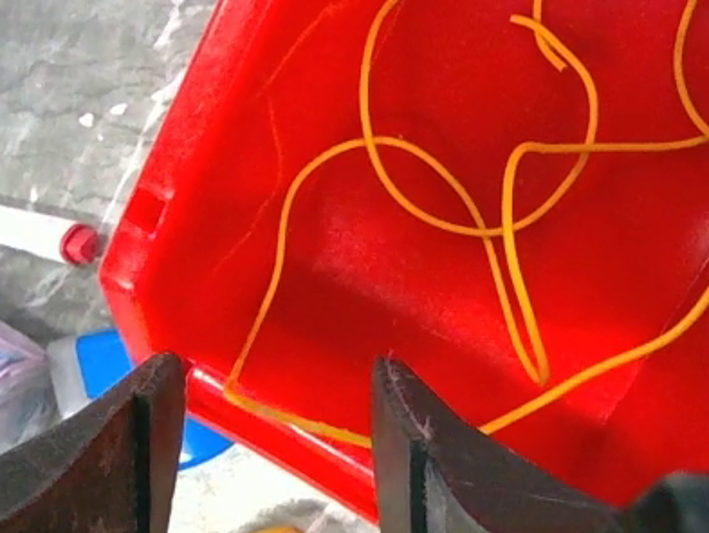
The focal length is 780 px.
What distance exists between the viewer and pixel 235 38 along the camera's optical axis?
13.7 centimetres

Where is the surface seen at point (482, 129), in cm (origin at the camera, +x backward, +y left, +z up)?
(-20.4, -3.3, 3.5)

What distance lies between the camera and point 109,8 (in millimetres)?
225

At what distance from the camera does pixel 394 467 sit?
10.6 cm

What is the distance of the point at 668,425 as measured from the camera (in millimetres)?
165

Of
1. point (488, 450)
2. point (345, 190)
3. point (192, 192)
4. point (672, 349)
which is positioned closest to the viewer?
point (488, 450)

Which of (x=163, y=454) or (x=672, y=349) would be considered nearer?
(x=163, y=454)

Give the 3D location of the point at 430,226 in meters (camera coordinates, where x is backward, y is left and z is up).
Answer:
(-0.209, -0.020, 0.010)

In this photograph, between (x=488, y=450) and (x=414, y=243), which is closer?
(x=488, y=450)

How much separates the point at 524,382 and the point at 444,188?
0.055 metres

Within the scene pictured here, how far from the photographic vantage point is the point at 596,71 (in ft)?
0.645

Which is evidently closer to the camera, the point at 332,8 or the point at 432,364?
the point at 332,8

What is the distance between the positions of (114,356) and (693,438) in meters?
0.146

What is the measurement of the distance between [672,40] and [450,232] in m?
0.070

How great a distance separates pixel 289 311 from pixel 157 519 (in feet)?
0.342

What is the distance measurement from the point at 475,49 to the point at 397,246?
54mm

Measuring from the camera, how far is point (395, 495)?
4.19 inches

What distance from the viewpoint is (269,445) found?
18.1 cm

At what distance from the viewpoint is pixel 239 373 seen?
0.624 ft

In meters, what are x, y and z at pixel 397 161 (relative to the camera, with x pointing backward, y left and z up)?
(-0.209, -0.011, 0.028)

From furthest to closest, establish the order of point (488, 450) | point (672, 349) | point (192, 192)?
point (672, 349)
point (192, 192)
point (488, 450)

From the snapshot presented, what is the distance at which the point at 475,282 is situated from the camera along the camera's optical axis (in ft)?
0.685

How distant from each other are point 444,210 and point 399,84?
1.38 inches
